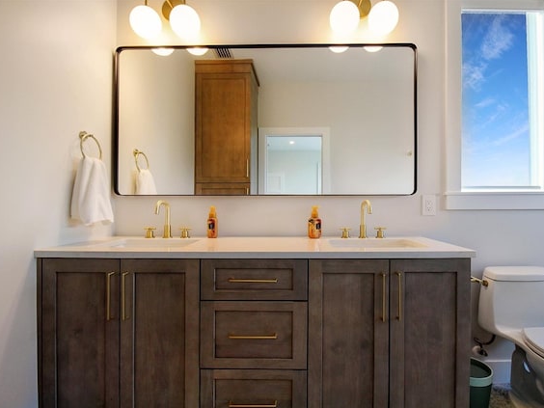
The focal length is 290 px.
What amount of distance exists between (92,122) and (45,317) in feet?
3.11

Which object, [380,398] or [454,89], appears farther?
[454,89]

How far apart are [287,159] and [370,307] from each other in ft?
2.93

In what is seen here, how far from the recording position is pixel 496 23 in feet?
5.61

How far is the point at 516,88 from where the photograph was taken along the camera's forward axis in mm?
1701

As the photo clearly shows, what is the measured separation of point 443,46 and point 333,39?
65 cm

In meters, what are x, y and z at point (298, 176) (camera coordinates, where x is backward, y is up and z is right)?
(-1.66, 0.16, 0.15)

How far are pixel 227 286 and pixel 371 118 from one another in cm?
122

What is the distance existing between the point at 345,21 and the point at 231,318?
1619 millimetres

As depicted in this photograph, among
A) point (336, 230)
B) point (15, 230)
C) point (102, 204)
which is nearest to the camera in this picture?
point (15, 230)

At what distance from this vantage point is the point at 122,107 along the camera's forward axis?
1.72m

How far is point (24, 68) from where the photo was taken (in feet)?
3.76

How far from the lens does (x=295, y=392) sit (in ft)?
3.77

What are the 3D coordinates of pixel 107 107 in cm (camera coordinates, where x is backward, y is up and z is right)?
(-167, 55, -94)

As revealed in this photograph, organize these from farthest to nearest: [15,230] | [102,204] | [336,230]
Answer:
1. [336,230]
2. [102,204]
3. [15,230]

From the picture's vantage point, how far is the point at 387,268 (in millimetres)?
1151

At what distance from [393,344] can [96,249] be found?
50.0 inches

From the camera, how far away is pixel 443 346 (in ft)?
3.77

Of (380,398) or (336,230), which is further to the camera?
(336,230)

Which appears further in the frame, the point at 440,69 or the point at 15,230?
the point at 440,69

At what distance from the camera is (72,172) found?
1399mm

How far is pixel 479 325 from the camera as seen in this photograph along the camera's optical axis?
61.2 inches

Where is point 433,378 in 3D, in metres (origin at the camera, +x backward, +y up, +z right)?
(-1.15, -0.71, 0.66)
